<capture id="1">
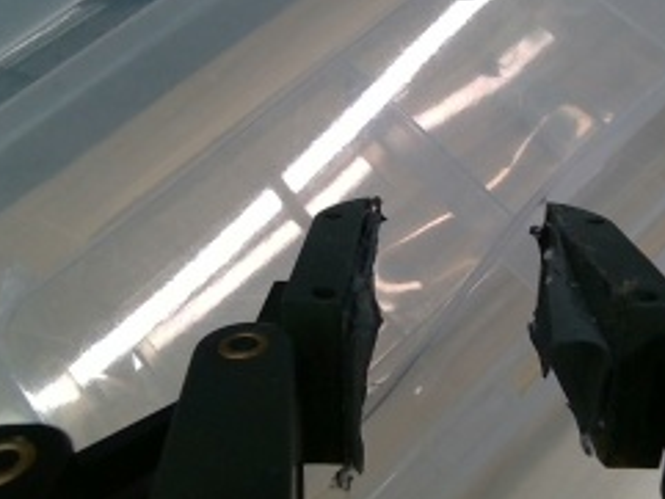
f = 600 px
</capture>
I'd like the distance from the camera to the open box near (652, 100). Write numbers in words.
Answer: Twenty-seven centimetres
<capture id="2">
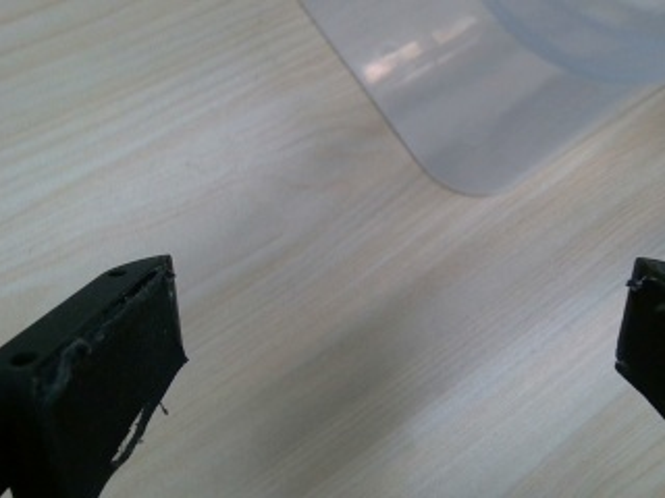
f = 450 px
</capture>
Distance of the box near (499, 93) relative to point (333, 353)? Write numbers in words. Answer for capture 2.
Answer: Thirteen centimetres
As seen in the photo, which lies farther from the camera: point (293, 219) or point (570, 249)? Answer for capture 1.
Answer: Point (293, 219)
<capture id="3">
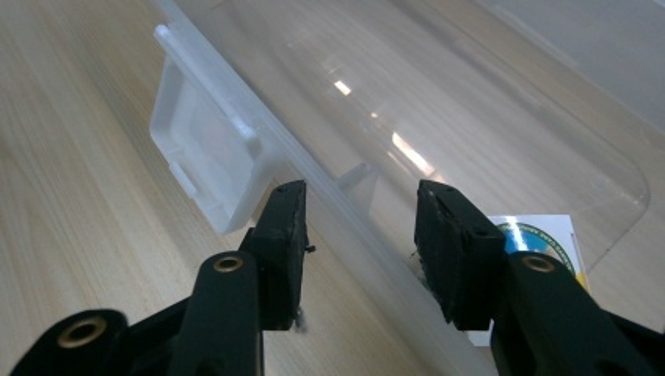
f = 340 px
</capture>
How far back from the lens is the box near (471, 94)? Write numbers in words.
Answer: Twenty-three centimetres
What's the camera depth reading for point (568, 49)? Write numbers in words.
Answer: Twenty-four centimetres
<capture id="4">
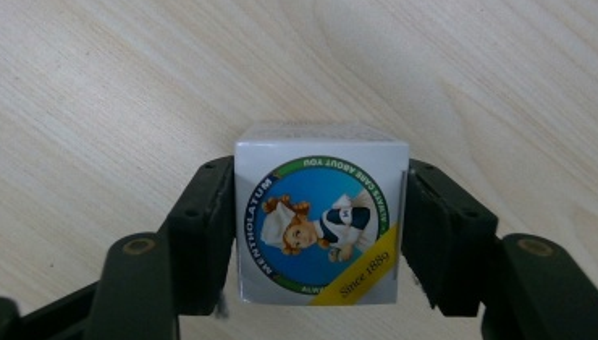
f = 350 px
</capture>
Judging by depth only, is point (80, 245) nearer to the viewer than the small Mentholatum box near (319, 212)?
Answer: No
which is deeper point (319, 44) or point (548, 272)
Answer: Point (319, 44)
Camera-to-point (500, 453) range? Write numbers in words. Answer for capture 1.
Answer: Twenty-four centimetres
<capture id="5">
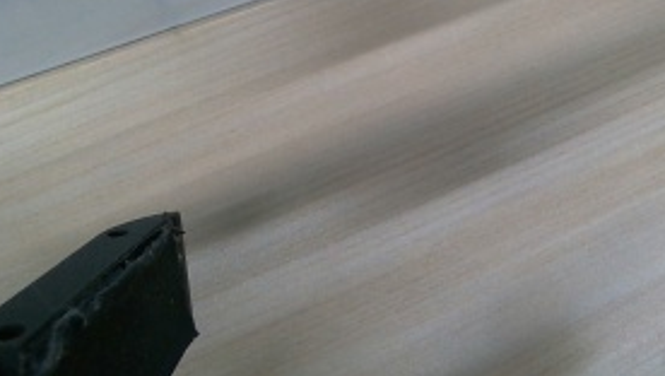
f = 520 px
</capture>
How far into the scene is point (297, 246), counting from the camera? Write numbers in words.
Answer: Thirteen centimetres
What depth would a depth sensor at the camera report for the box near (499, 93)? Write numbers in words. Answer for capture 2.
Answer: Twenty centimetres
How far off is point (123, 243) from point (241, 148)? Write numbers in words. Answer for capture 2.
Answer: Six centimetres
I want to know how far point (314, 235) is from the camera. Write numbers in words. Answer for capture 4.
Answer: Eight centimetres
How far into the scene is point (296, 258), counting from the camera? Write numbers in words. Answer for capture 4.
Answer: Eight centimetres
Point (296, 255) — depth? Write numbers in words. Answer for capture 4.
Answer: Eight centimetres
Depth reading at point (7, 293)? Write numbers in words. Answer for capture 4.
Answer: Sixteen centimetres
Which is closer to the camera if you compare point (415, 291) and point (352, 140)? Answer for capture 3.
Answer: Point (415, 291)
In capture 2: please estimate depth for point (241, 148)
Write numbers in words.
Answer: Eighteen centimetres
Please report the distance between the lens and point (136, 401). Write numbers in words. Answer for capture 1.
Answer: Twenty-seven centimetres
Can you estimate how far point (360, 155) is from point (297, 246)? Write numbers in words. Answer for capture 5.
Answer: Three centimetres
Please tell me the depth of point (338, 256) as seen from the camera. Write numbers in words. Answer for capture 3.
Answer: Nineteen centimetres
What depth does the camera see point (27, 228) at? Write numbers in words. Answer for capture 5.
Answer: Thirteen centimetres
